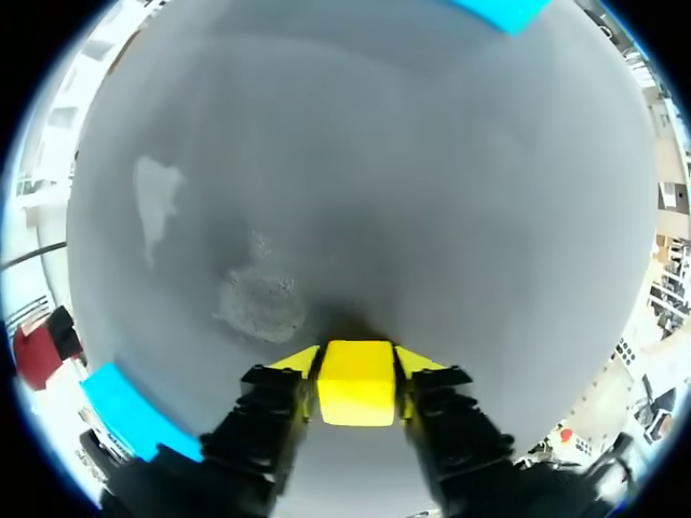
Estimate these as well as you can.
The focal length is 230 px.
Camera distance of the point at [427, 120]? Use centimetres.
Estimated at 8.4 cm.
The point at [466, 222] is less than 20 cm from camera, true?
Yes.
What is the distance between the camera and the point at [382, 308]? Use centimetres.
The depth is 10.3 cm.
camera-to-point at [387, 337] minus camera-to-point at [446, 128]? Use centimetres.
Looks like 2.2 cm.
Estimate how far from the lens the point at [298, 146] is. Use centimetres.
Approximately 8.9 cm.
